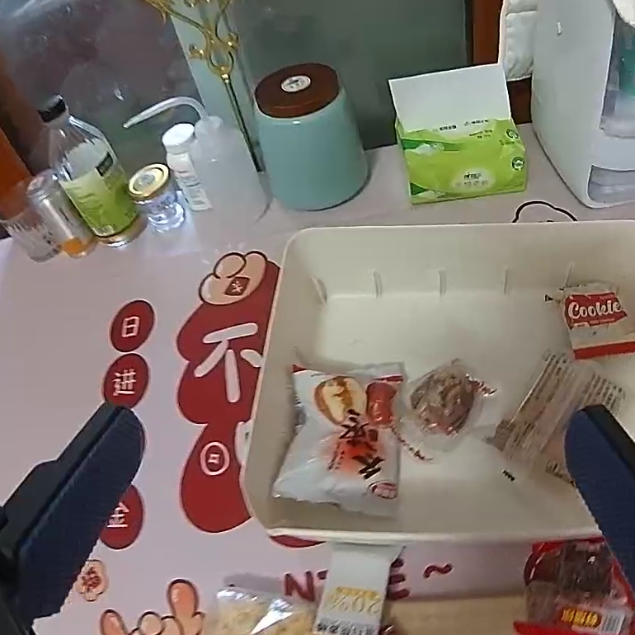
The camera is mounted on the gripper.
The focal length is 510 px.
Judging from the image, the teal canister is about 15 cm long.
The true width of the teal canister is 10 cm.
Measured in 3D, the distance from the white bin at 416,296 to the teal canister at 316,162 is 17 cm.
